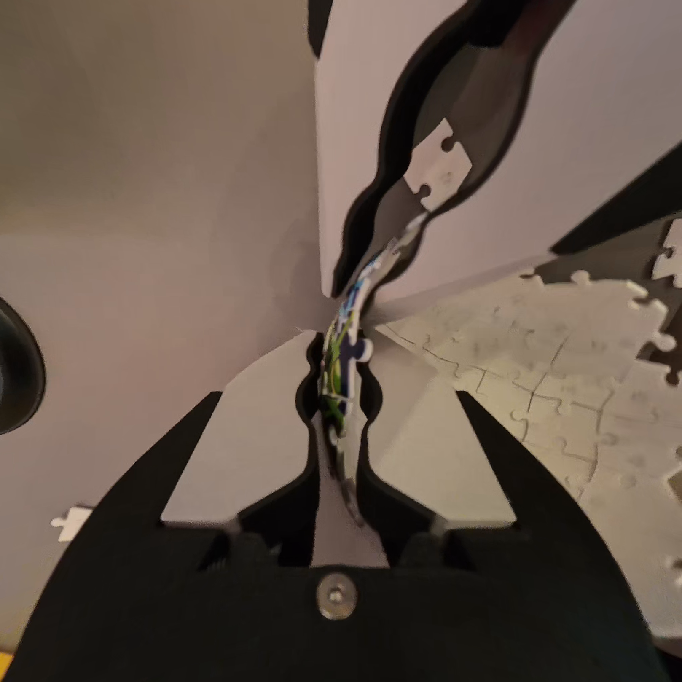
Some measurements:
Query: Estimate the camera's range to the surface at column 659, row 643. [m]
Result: 0.235 m
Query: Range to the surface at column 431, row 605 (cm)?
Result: 4.6 cm
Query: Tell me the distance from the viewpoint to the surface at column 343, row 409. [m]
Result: 0.095 m
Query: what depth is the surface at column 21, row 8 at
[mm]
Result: 141 mm
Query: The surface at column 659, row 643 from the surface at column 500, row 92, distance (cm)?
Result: 37.3 cm
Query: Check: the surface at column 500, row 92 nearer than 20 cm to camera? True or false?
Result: true
